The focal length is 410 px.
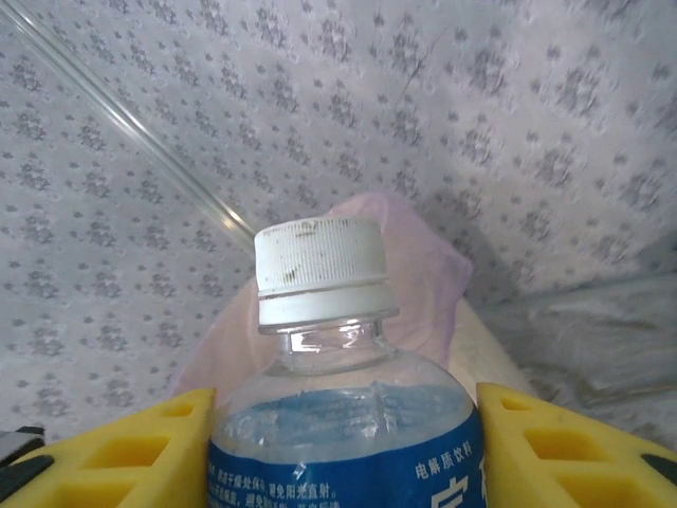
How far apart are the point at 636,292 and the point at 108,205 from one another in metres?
0.782

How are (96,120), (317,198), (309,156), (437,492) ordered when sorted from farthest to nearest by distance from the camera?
(96,120)
(317,198)
(309,156)
(437,492)

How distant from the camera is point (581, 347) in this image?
463 mm

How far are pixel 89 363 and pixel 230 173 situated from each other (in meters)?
0.381

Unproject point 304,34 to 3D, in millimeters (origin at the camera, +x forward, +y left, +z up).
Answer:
(481, 42, 258)

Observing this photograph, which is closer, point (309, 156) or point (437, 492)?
point (437, 492)

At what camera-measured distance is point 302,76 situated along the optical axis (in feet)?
1.717

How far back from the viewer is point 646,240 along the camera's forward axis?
45.7 cm

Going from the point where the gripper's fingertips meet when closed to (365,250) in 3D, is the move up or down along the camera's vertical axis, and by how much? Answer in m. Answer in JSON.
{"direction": "up", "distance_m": 0.036}

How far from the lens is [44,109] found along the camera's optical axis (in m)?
0.687

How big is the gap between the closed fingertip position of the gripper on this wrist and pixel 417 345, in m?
0.182

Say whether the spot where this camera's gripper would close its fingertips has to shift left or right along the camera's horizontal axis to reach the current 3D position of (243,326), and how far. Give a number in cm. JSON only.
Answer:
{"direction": "left", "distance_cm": 10.7}

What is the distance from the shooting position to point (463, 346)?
301mm

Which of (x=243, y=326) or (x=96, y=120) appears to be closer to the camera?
(x=243, y=326)

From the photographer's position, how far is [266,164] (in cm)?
67.5

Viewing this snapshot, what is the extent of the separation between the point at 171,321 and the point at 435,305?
564 millimetres

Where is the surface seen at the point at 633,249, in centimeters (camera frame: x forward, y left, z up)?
(47.2, -33.9, 0.6)

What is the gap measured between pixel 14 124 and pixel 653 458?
0.859m

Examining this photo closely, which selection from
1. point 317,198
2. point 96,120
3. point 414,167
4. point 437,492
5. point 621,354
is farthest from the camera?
point 96,120

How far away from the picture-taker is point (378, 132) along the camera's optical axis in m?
0.528

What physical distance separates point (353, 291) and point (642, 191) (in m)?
0.462

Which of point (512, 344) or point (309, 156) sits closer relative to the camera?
point (512, 344)

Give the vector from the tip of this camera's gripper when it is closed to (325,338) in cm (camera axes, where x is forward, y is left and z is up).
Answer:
(-0.5, 0.4, 1.8)

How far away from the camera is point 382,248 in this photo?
0.316 feet

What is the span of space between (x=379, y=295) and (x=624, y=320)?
473 millimetres

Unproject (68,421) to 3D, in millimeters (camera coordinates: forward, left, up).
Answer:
(595, 396, -244)

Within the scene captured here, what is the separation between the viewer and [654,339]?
0.410 meters
